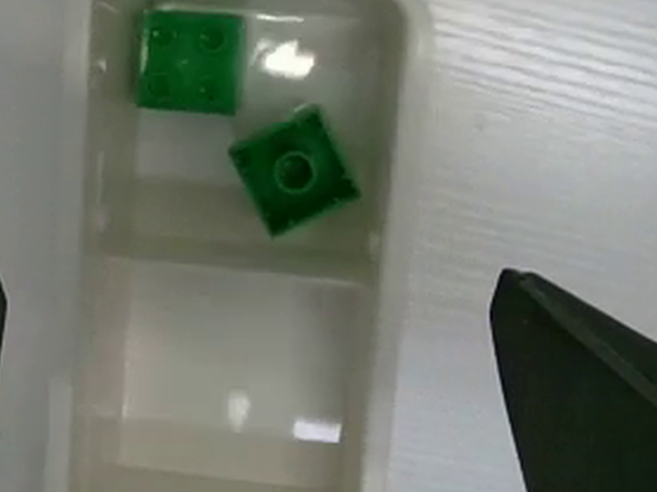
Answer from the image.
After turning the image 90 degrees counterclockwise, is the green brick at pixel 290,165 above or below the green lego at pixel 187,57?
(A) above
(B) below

(A) above

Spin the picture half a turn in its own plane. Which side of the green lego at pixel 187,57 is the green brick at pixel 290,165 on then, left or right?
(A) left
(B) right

(A) left

